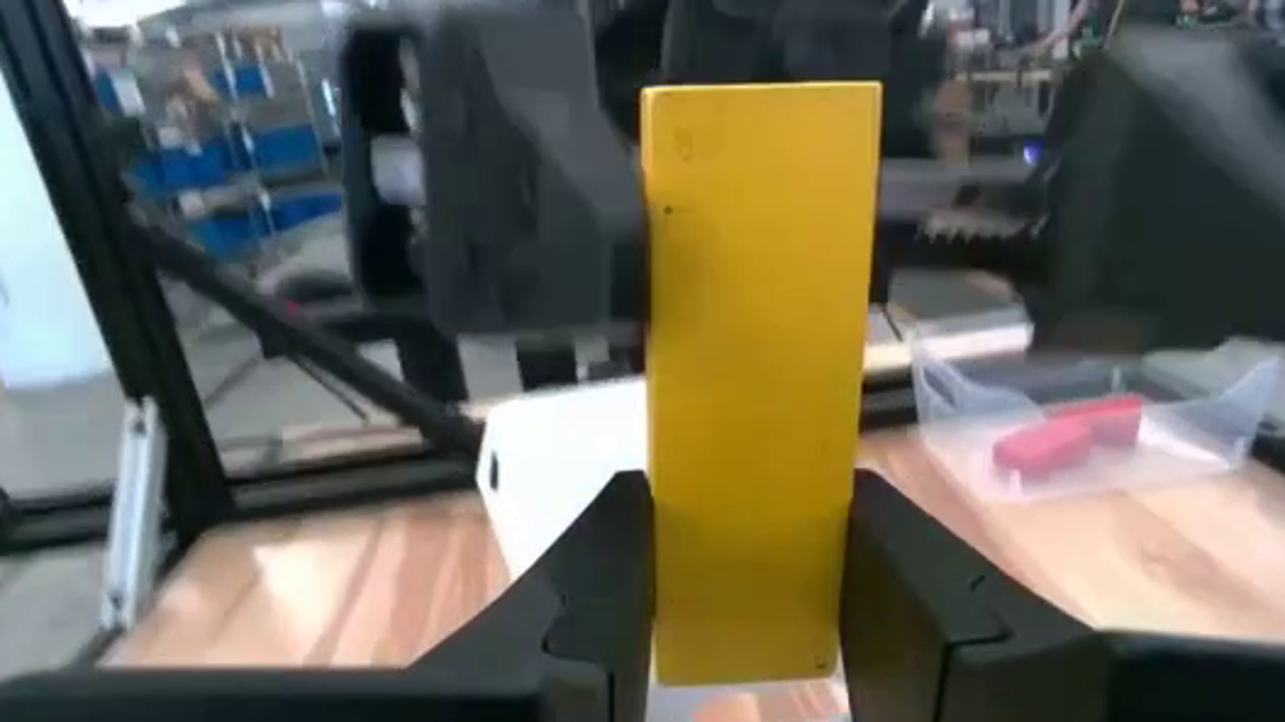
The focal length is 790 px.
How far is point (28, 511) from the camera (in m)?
0.611
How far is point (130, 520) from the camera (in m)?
0.513
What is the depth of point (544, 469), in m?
0.534
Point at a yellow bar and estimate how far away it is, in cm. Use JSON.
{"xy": [757, 347], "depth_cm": 8.9}
